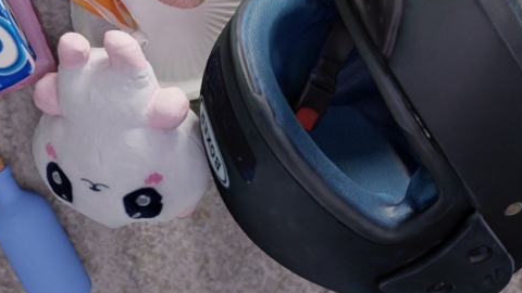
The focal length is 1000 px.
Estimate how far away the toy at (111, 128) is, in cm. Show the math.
Edge pixels: (119, 30), (119, 227)
Actual span ≈ 14.2 cm
Span in pixels = 227 - 30 = 197 px
Depth = focal length × actual span / span in pixels = 1000 × 14.2 / 197 = 72.1 cm
